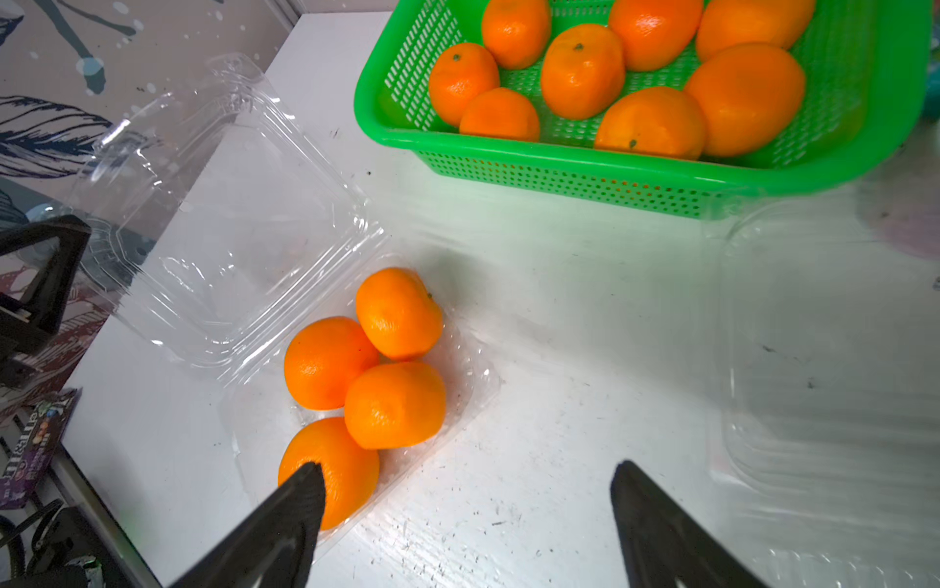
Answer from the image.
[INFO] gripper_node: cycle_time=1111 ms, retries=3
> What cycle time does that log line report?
1111 ms
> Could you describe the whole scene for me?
A white tabletop holds a green plastic basket of orange citrus fruits and an open clear clamshell container with four more of them inside. Another clear plastic container sits on the right, and two dark gripper fingers reach in from the bottom edge. At the left, past the table's edge, there is a patterned surface and some dark equipment.
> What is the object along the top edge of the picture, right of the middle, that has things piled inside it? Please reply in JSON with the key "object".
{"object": "green plastic basket"}
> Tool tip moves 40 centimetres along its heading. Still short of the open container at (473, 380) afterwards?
no
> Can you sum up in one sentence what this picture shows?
A gripper's two dark fingers reach over a white table holding orange citrus fruits, some in a green basket and some in a clear plastic container.
